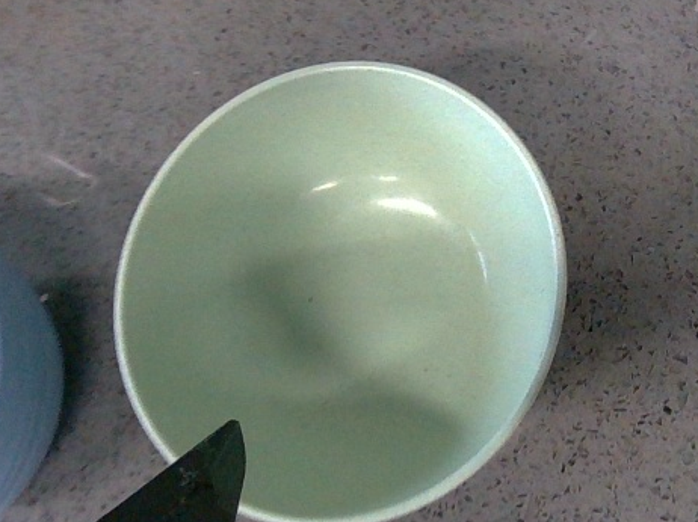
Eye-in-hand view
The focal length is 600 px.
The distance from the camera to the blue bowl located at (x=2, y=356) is 19 cm.
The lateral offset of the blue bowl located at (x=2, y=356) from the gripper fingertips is 14 cm left.
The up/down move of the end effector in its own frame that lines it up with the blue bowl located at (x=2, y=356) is 4 cm down.
